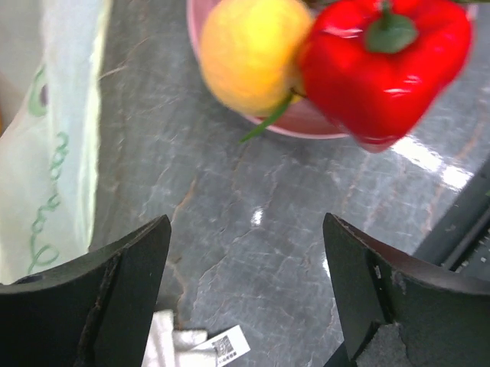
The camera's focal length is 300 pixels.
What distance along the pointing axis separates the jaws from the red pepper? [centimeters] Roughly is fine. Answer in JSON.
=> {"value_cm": 3}
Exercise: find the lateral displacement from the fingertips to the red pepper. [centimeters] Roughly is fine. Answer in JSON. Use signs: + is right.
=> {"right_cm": 6}
